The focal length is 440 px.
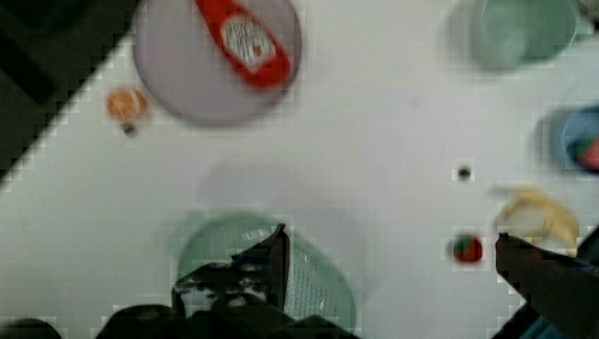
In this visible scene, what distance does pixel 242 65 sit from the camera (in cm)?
61.5

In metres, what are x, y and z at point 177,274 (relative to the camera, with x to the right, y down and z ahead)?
(-0.187, 0.160, 0.635)

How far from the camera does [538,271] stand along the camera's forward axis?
0.14m

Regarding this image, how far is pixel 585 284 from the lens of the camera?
0.12 meters

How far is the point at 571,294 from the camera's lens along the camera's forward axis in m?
0.12

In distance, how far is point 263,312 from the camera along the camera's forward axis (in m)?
0.10

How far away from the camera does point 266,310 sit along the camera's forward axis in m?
0.10

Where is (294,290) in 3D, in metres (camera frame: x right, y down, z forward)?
(-0.017, 0.183, 0.635)

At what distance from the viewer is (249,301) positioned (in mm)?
102

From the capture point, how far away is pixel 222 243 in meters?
0.64

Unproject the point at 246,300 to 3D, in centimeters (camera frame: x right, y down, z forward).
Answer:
(-1.4, 3.2, 10.3)

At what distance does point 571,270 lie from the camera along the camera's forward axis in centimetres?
12.6
